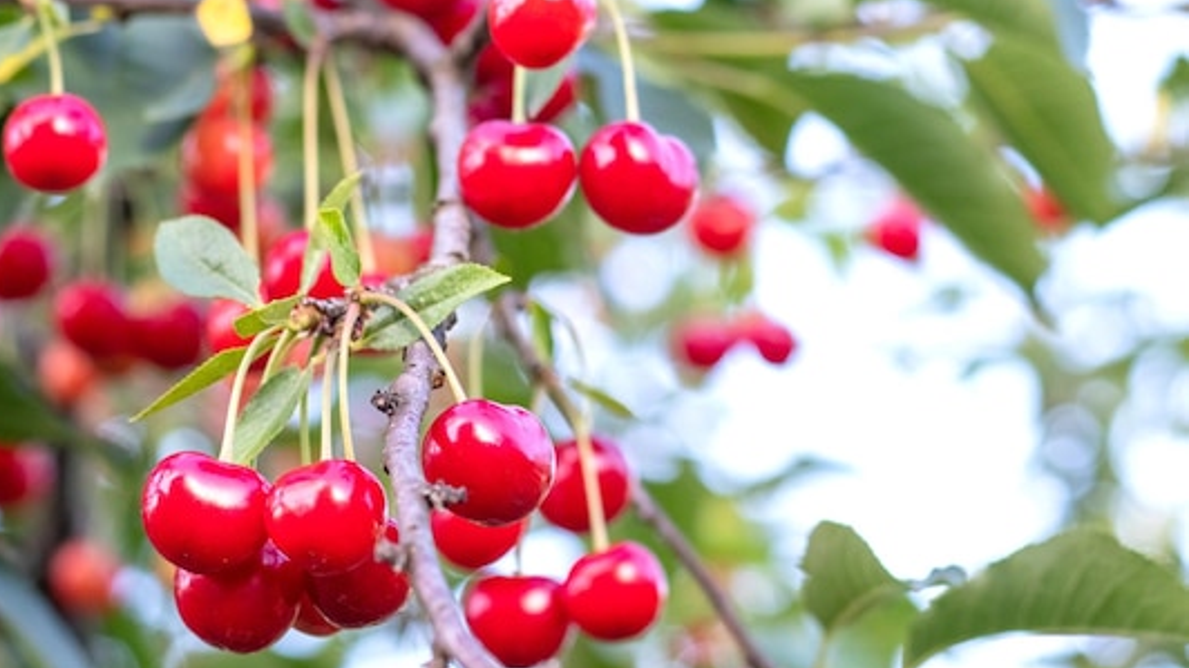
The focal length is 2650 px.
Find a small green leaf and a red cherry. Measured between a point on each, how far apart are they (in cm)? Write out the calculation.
Small green leaf: at (430, 302), depth: about 37.3 cm
Red cherry: at (490, 459), depth: about 36.6 cm
Offset in the image plane: about 2.3 cm
Depth offset = 37.3 - 36.6 = 0.7 cm
Straight-line distance = sqrt(offset in the image plane^2 + depth offset^2) = sqrt(2.3^2 + 0.7^2) = 2.4 cm
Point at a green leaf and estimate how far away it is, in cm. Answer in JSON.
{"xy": [935, 168], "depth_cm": 59.5}
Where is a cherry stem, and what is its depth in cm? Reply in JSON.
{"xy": [347, 161], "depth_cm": 48.2}
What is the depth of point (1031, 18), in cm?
56.3
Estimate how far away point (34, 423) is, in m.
0.613
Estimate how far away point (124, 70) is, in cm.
55.7
